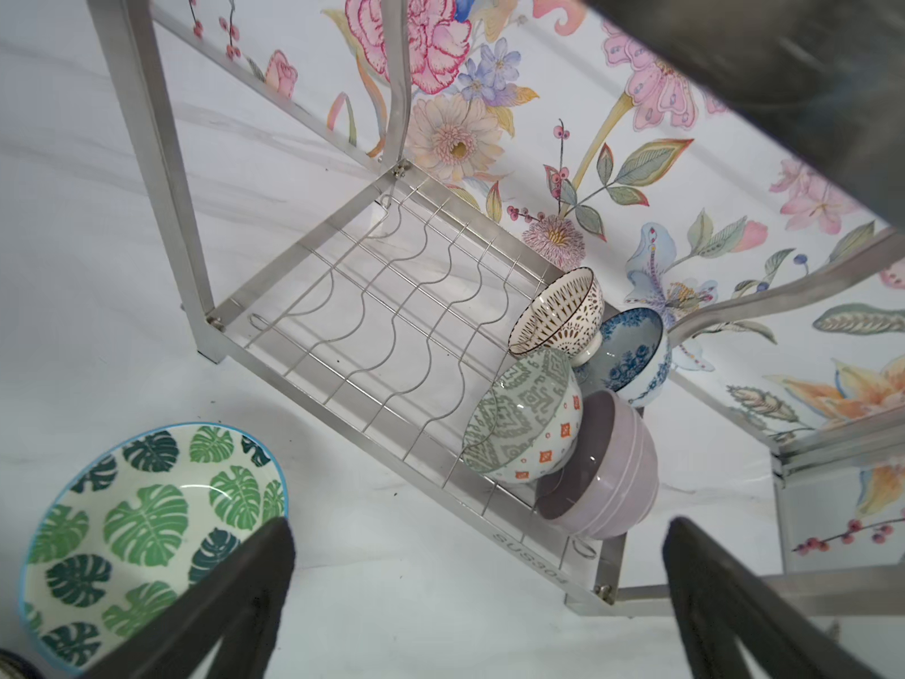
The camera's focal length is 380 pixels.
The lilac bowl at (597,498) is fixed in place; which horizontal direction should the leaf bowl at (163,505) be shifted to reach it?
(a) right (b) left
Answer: (a)
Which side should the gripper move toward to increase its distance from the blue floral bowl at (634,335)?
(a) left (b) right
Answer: (a)
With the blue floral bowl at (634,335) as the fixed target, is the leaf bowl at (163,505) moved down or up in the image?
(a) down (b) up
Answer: (b)
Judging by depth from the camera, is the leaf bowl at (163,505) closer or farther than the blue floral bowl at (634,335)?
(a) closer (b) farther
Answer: (a)
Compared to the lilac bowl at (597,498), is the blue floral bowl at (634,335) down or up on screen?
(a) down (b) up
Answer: (b)
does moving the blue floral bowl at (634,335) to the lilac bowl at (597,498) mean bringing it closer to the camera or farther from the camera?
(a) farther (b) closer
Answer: (b)
